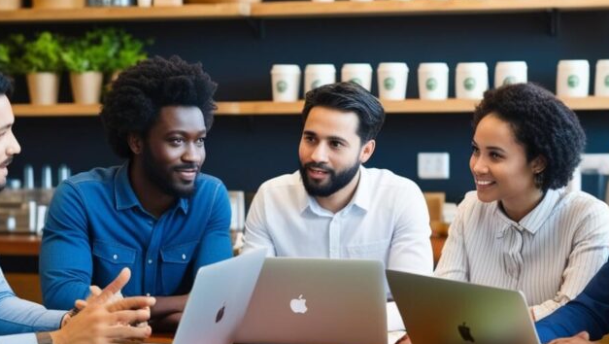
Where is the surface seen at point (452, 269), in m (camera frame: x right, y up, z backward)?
(0.36, -0.24, -2.45)

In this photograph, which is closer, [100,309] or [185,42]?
[100,309]

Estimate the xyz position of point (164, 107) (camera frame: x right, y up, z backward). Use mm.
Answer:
(-331, 153, -2422)

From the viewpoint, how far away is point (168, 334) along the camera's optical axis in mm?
2068

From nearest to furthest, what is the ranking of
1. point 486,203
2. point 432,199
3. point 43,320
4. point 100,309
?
point 100,309 → point 43,320 → point 486,203 → point 432,199

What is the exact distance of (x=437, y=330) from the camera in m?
1.62

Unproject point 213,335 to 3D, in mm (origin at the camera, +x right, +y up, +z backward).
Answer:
(-157, -281, -1747)

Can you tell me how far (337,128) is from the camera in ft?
8.25

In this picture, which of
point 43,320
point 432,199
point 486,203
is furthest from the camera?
point 432,199

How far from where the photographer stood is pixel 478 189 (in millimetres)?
2370

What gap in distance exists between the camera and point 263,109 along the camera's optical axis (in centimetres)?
386

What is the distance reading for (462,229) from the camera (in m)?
2.48

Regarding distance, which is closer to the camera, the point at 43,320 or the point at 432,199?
the point at 43,320

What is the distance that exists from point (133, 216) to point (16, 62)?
1891 millimetres

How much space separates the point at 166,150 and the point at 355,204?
19.4 inches

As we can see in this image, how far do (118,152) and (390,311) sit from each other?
34.2 inches

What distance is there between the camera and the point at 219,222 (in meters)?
2.45

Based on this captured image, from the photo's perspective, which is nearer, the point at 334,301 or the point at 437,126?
the point at 334,301

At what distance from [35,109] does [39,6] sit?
1.31 feet

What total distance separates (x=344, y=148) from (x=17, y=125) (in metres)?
2.29

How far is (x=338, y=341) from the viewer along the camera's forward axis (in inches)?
74.3

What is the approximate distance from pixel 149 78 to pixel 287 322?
80 centimetres

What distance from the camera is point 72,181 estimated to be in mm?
2415
